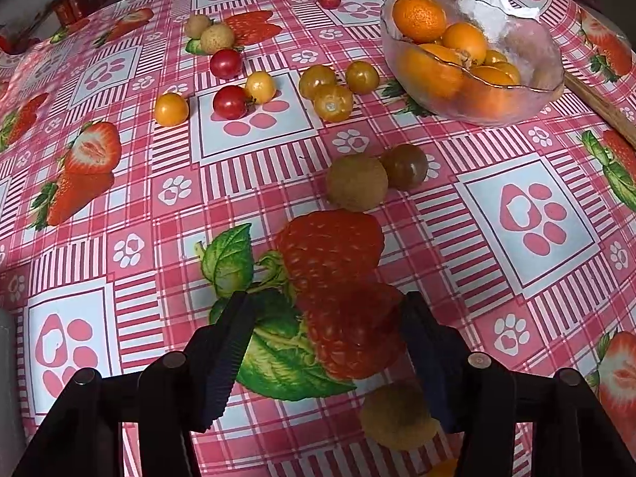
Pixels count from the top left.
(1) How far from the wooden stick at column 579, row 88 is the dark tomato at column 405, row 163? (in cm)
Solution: They're about 21.3 centimeters apart.
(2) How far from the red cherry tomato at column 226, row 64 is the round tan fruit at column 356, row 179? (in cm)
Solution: They're about 12.9 centimeters apart.
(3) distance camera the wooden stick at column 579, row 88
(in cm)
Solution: 19.9 centimeters.
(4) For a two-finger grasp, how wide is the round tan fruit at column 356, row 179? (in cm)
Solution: Close to 2.6 centimeters.
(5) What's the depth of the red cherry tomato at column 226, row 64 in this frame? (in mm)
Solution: Depth: 189 millimeters.
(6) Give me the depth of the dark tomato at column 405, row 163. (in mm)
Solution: The dark tomato at column 405, row 163 sits about 139 millimeters away.
